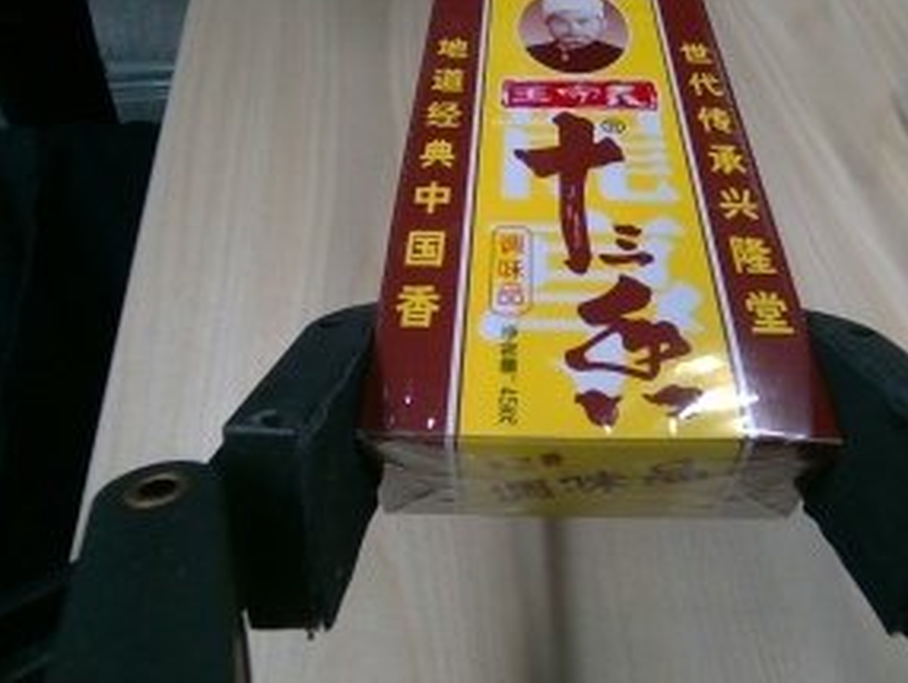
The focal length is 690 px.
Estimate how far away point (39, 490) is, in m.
0.213
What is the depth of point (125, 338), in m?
0.192
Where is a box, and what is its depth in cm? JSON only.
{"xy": [598, 382], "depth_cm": 7.4}
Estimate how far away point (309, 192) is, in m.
0.223
